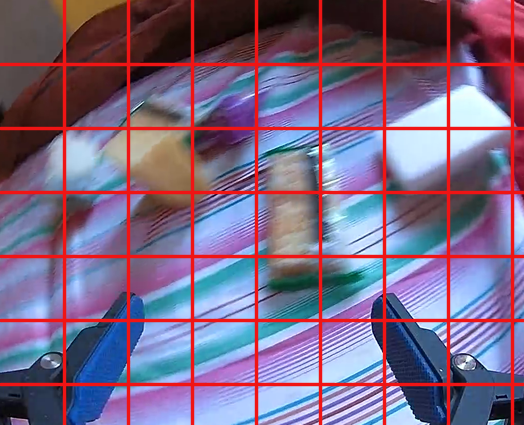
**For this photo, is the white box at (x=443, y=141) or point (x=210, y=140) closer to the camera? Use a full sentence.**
Between the white box at (x=443, y=141) and point (x=210, y=140), the one that comes first in depth is the white box at (x=443, y=141).

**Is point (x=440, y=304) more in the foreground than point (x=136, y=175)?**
Yes.

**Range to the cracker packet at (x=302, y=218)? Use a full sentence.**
The distance from the camera to the cracker packet at (x=302, y=218) is 19.7 cm.

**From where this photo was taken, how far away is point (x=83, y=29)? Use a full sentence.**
In this image, the depth of point (x=83, y=29) is roughly 38.0 cm.

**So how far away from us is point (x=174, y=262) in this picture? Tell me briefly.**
Point (x=174, y=262) lies at roughly 22.0 cm from the camera.

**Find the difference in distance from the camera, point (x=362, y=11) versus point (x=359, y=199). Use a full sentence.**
The difference in camera distance, point (x=362, y=11) minus point (x=359, y=199), is 5.8 cm.

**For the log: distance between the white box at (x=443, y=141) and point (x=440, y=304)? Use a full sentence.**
In the real scene, the white box at (x=443, y=141) and point (x=440, y=304) are separated by 10.5 cm, point to point.

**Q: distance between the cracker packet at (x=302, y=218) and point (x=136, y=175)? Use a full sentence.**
The cracker packet at (x=302, y=218) and point (x=136, y=175) sit about 11.0 cm from each other.

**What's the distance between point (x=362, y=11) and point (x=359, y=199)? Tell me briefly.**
Between point (x=362, y=11) and point (x=359, y=199), the distance is 21.3 cm.

